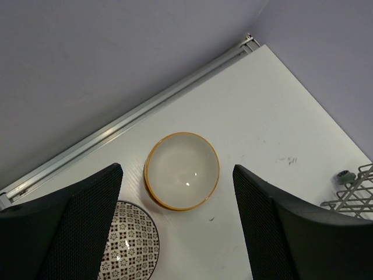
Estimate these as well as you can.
Measured across, the cream bowl at [195, 153] comes to 11.4 cm.
Measured from the camera, the farther of the table at [273, 105] and the cream bowl at [195, 153] is the table.
